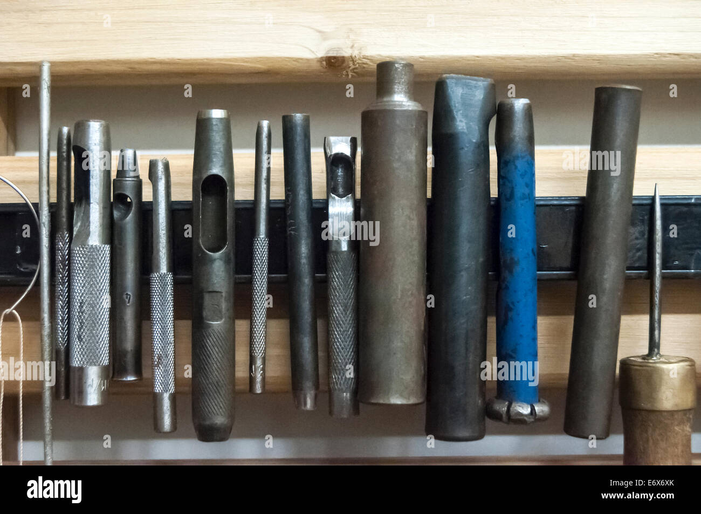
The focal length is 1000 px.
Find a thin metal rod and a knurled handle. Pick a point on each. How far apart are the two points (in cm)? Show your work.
Thin metal rod: at (45, 249), depth: about 40.3 cm
Knurled handle: at (89, 305), depth: about 39.4 cm
Offset across the image: about 3.0 cm
Depth offset = 40.3 - 39.4 = 0.9 cm
Distance = sqrt(offset across the image^2 + depth offset^2) = sqrt(3.0^2 + 0.9^2) = 3.1 cm
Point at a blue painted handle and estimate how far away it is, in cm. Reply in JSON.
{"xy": [516, 275], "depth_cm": 39.5}
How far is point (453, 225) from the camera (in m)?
0.39
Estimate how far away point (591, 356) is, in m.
0.40
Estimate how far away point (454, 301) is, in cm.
38.7
